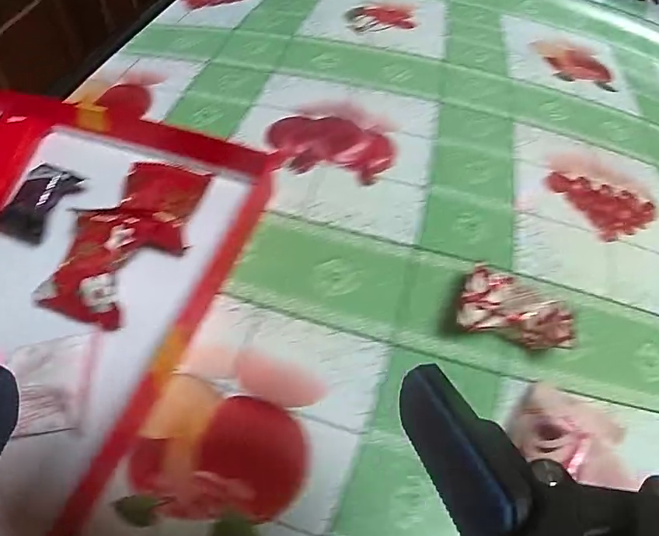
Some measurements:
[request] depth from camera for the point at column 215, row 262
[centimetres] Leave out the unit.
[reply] 22.0
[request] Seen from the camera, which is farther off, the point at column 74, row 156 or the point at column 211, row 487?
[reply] point at column 74, row 156
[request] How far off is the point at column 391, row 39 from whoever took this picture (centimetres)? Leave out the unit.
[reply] 38.8
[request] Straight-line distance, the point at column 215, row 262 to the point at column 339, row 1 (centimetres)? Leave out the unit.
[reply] 35.4
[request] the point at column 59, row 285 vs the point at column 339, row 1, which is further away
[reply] point at column 339, row 1
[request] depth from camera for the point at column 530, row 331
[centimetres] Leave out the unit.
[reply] 21.7
